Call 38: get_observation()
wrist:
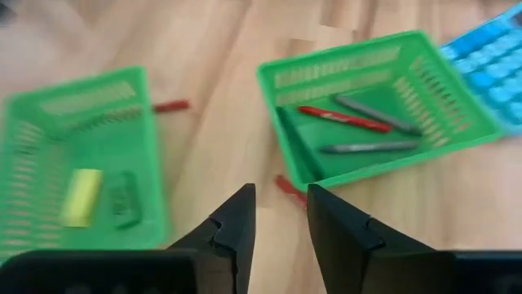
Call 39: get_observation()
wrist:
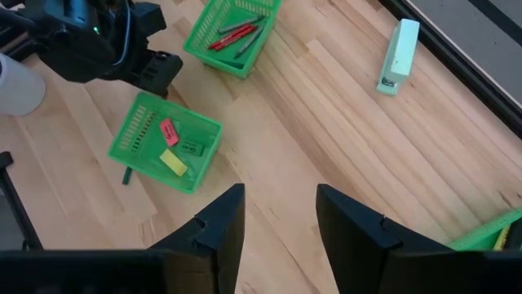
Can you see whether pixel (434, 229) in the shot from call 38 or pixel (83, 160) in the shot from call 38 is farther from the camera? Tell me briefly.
My answer is pixel (83, 160) in the shot from call 38.
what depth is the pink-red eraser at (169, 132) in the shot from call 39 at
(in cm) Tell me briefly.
Roughly 44.6 centimetres.
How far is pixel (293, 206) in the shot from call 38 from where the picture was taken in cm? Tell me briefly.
22.4 centimetres.
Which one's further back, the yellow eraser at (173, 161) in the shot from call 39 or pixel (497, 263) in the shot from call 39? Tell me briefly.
The yellow eraser at (173, 161) in the shot from call 39 is the farther one.
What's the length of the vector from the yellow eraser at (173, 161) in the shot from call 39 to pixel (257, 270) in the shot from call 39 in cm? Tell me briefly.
That's roughly 21.7 centimetres.
